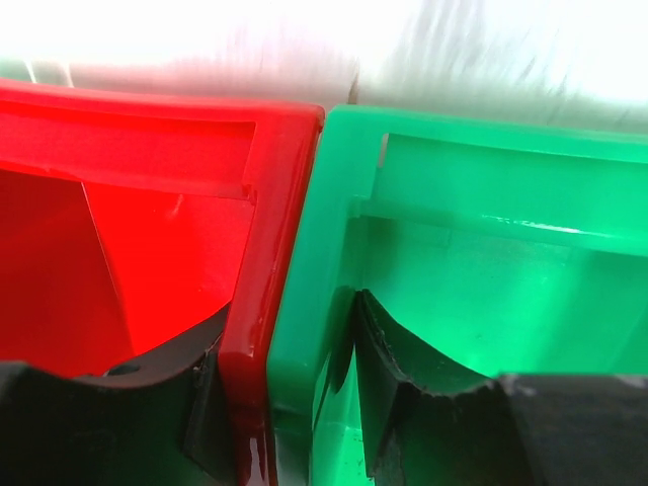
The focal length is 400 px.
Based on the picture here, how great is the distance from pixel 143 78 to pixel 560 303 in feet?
0.55

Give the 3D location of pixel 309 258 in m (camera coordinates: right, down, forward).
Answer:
(-0.003, 0.003, 0.091)

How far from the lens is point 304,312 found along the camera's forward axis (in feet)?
0.29

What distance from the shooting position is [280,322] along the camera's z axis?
0.284 ft

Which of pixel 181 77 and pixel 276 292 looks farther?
pixel 181 77

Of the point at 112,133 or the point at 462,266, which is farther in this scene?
the point at 462,266

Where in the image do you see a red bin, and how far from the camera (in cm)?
(153, 233), 16.8 cm

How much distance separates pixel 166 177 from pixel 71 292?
0.10 meters

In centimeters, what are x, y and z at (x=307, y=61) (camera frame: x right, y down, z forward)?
(-0.5, -5.8, 12.3)

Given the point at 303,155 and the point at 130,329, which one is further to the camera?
the point at 130,329

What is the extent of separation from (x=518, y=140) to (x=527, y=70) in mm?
31

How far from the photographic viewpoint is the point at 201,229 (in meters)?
0.16

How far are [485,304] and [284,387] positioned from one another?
3.56 inches

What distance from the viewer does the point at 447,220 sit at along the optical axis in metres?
0.10

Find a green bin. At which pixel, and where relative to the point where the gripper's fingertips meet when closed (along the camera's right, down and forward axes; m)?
(486,285), offset (0.063, -0.004, -0.009)

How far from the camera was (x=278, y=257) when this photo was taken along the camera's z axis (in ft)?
0.30

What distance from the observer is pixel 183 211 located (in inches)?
6.24

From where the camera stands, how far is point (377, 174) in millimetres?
98

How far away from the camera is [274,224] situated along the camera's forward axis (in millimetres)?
93
